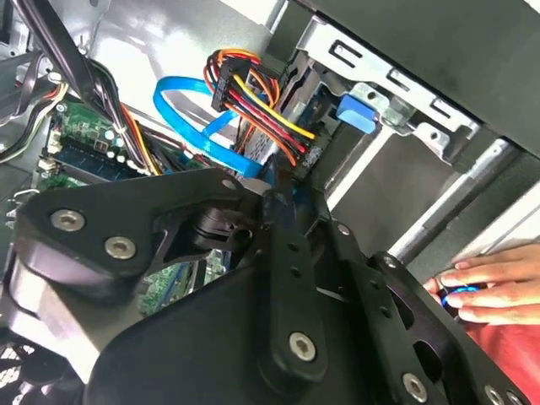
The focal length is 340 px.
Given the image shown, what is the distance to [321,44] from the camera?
0.119 metres

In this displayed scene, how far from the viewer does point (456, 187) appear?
0.154 meters

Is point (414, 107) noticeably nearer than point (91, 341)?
No

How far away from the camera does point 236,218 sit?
0.111m

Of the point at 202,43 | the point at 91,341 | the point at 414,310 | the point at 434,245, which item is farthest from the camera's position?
the point at 202,43

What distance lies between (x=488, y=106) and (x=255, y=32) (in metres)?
0.197

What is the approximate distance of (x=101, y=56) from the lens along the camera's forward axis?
27.5 centimetres

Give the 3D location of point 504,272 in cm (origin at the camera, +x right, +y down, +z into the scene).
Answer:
(26.5, 8.1, 37.3)

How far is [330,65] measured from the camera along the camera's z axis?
0.404 feet

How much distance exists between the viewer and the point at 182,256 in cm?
10.5

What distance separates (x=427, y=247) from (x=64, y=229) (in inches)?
6.10

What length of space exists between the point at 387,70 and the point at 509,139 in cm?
6.1

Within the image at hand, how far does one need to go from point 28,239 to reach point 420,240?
6.38 inches

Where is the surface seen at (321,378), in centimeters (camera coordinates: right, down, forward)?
(0.9, 3.2, 6.0)

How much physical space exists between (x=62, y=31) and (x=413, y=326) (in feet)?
0.629

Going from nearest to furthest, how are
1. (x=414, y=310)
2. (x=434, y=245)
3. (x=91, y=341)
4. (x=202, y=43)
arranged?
(x=91, y=341)
(x=414, y=310)
(x=434, y=245)
(x=202, y=43)

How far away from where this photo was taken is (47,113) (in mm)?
280

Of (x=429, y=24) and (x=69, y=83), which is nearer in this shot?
(x=429, y=24)

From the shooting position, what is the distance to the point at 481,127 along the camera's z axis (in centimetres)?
13.7

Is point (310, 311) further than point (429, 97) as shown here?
No

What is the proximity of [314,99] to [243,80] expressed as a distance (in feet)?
0.109

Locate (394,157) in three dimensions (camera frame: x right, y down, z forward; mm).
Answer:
(90, -31, 238)

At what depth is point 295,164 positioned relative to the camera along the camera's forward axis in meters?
0.155
